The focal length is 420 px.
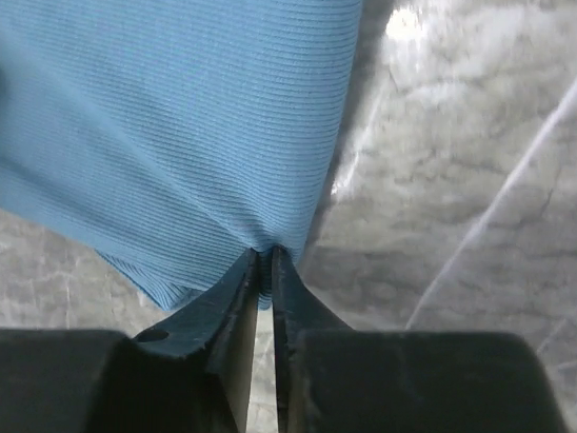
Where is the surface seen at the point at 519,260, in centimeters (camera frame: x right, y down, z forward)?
(6.5, 1.2, 11.8)

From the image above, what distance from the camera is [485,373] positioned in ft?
0.11

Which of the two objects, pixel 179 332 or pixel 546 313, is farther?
pixel 546 313

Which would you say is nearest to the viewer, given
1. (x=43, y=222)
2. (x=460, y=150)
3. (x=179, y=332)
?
(x=179, y=332)

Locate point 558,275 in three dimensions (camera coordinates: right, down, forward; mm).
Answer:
(74, 16, 115)

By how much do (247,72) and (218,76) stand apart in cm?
1.1

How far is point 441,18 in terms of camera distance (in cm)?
10.7

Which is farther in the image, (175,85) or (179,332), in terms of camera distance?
(175,85)

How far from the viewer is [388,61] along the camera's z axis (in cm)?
11.7

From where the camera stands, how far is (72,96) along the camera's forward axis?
0.16 meters

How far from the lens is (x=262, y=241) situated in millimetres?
145

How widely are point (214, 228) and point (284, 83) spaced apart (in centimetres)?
5.9

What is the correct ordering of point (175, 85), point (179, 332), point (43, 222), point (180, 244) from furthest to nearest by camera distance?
point (43, 222)
point (180, 244)
point (175, 85)
point (179, 332)

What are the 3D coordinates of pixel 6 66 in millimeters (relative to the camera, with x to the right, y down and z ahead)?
(-117, -62, 166)

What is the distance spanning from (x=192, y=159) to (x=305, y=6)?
63mm

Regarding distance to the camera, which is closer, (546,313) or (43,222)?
(546,313)

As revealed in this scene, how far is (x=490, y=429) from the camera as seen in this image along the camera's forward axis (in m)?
0.03

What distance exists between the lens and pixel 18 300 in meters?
0.25

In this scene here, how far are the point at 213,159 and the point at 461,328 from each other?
0.10 metres

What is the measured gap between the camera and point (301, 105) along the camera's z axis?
0.12 meters

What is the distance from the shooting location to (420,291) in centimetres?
13.4

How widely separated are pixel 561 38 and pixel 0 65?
199mm

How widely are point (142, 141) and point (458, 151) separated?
0.347 ft
